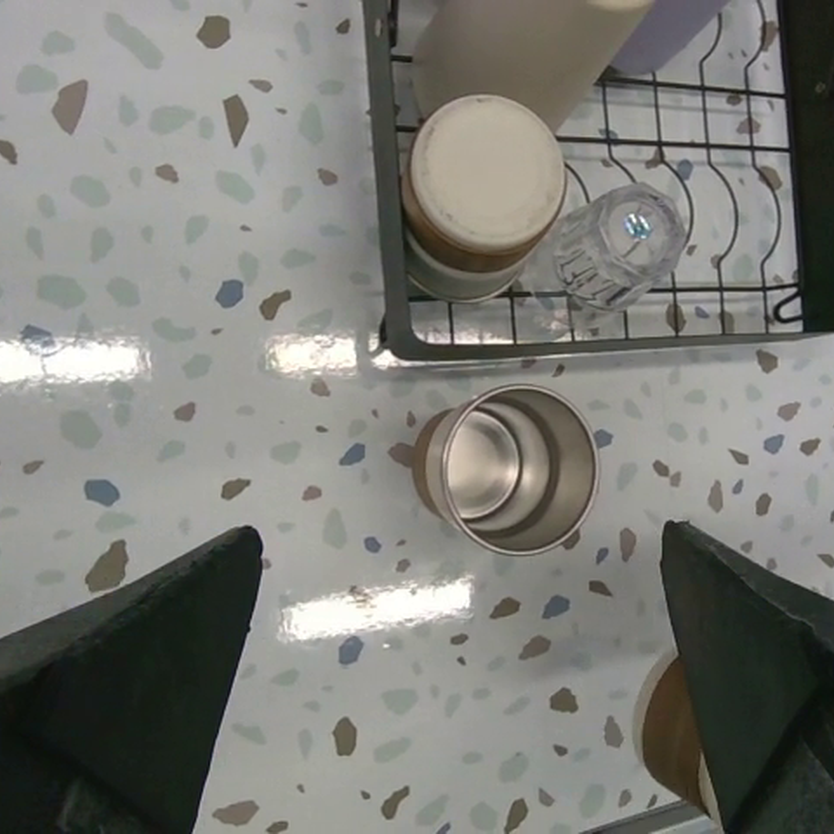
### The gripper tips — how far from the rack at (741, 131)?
about 41.6 cm

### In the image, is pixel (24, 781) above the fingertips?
no

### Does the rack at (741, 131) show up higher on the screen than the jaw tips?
yes

